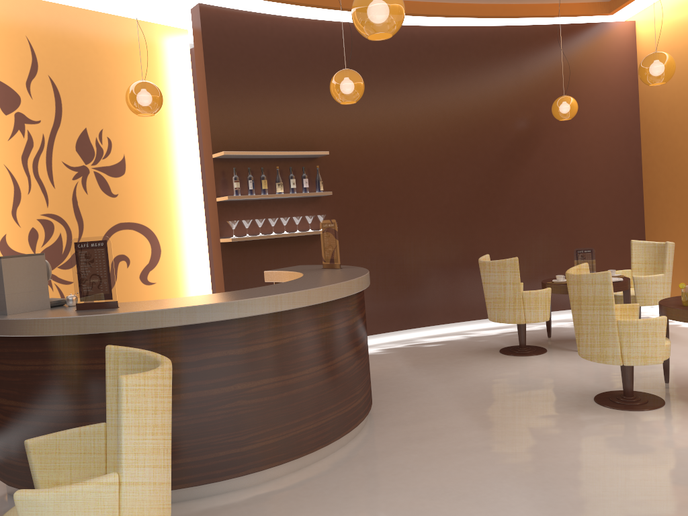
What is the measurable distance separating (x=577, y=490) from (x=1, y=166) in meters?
5.28

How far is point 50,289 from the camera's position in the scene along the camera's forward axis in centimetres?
567

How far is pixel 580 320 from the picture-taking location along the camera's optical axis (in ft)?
14.2

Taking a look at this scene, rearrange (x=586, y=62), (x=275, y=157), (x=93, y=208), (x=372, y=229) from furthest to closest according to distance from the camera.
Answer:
1. (x=586, y=62)
2. (x=372, y=229)
3. (x=275, y=157)
4. (x=93, y=208)

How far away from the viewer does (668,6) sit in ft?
23.3

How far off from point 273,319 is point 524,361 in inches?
127

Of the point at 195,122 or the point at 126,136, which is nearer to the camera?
the point at 126,136

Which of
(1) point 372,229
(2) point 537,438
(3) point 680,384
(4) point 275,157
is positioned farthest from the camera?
(1) point 372,229

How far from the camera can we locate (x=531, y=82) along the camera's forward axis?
7.63 m

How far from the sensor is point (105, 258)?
3389mm

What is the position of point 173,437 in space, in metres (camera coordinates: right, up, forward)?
(-0.94, -0.99, 3.27)

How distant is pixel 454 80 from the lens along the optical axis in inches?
292

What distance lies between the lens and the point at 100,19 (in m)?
6.05

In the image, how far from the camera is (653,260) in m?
6.77

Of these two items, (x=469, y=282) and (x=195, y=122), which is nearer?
(x=195, y=122)

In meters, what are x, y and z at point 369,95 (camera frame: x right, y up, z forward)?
(0.30, 1.93, 7.08)

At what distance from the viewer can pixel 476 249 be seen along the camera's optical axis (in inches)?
299

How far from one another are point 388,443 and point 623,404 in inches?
70.3

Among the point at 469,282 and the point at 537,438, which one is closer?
the point at 537,438

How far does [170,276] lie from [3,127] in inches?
85.5

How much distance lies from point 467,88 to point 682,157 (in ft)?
8.76

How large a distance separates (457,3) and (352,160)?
7.56ft

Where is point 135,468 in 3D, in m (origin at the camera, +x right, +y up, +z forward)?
(-0.74, -0.75, 2.12)
